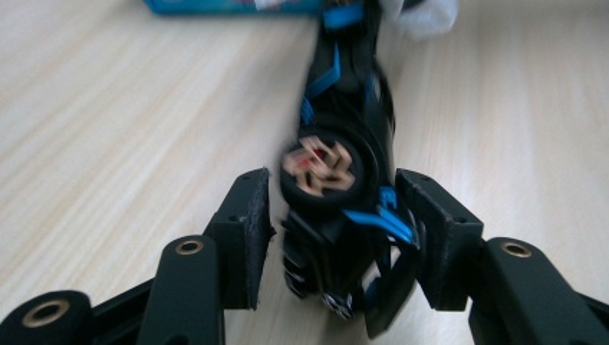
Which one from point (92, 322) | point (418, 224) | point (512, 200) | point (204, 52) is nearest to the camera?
point (92, 322)

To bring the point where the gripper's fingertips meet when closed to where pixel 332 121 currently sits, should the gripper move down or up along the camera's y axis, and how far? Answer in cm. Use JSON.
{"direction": "up", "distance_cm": 2.2}

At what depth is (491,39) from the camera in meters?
0.22

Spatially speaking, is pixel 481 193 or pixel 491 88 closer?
pixel 481 193

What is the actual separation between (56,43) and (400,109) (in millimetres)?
244

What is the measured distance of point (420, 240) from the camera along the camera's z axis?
0.262 feet

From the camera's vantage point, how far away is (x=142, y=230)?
0.14 metres

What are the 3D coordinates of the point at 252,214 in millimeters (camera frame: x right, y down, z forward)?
(-13, 11, 80)

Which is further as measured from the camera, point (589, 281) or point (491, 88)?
point (491, 88)

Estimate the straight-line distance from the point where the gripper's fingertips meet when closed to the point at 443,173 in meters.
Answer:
0.07

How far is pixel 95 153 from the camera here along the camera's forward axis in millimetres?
166

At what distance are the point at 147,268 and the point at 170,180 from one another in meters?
0.04

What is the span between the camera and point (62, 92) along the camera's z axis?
0.633 ft

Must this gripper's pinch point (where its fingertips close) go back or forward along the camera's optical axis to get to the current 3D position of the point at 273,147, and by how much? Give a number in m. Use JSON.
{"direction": "forward", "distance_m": 0.054}

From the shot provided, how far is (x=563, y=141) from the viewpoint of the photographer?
0.17 meters

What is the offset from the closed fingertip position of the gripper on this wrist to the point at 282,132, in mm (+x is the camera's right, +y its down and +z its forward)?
(-22, -30, 60)

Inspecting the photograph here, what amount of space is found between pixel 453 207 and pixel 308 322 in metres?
0.07

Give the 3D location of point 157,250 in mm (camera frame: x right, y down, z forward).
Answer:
(-64, 34, 136)

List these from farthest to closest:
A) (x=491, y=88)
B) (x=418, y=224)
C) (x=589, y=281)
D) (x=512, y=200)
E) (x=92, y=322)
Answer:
(x=491, y=88), (x=512, y=200), (x=589, y=281), (x=418, y=224), (x=92, y=322)

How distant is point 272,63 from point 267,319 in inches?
6.16

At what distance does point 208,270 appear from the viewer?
6.0 cm

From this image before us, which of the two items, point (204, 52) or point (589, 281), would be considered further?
point (204, 52)

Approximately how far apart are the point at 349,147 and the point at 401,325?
0.08 meters

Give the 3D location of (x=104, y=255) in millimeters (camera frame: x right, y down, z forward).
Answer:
(-87, 36, 135)

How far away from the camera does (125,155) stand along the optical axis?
16.5 centimetres

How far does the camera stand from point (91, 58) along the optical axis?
212 millimetres

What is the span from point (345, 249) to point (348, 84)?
0.155 ft
